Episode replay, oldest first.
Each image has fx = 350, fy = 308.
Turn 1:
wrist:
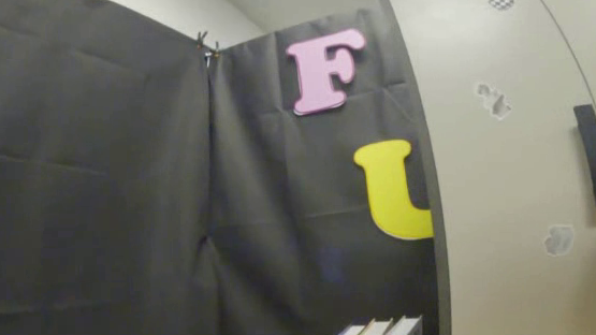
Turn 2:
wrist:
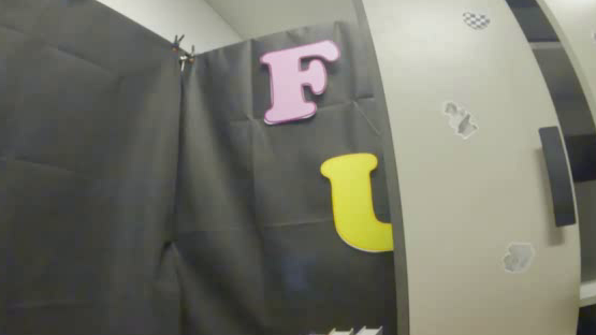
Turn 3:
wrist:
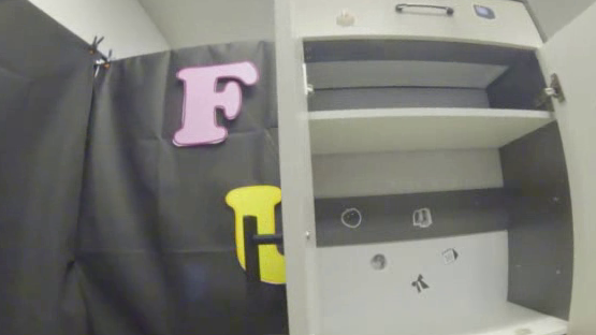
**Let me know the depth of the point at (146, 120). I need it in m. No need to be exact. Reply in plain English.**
The depth is 1.07 m.

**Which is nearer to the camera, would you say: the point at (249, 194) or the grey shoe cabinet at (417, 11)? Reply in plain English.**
the grey shoe cabinet at (417, 11)

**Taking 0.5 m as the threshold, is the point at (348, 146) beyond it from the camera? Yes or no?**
Yes.

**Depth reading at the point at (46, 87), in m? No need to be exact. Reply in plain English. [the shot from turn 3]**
I'd say 0.82 m.

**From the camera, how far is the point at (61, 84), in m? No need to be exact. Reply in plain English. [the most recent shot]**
0.90 m or so.

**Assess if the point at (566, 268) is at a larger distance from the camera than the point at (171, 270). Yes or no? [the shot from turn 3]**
No.

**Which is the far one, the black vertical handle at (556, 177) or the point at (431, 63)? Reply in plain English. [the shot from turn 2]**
Farther: the point at (431, 63)

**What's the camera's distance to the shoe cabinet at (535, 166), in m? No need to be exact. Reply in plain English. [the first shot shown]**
I'd say 0.37 m.

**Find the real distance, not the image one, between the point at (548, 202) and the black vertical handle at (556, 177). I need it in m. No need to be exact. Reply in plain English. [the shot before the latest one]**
It comes to 0.04 m.

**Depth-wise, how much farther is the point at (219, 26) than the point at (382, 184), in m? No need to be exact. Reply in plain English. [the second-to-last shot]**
Around 1.54 m deeper.

